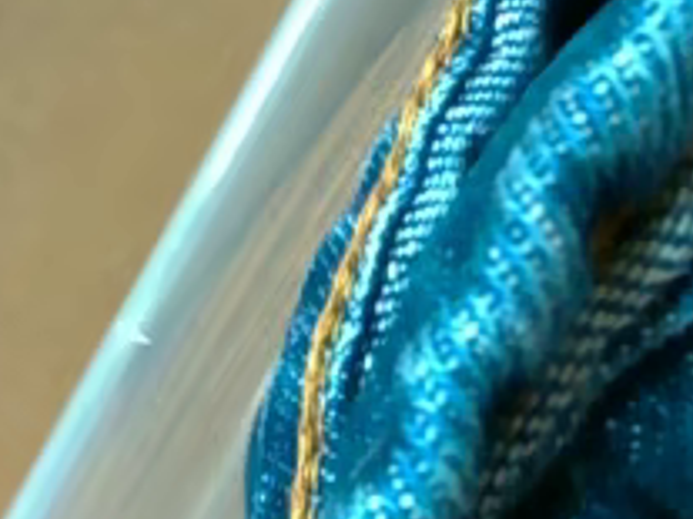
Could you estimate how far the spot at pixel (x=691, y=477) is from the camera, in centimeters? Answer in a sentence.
The range from the camera to the spot at pixel (x=691, y=477) is 7.8 cm.
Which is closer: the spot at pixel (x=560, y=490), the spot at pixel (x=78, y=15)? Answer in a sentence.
Comparing the spot at pixel (x=560, y=490) with the spot at pixel (x=78, y=15), the nearer to the camera is the spot at pixel (x=560, y=490).
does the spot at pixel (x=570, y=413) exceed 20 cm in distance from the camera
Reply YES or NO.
NO.
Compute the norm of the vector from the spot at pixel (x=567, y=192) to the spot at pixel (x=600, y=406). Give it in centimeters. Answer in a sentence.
The straight-line distance between the spot at pixel (x=567, y=192) and the spot at pixel (x=600, y=406) is 1.6 cm.
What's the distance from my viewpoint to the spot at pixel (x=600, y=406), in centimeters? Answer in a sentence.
The range from the camera to the spot at pixel (x=600, y=406) is 7.8 cm.
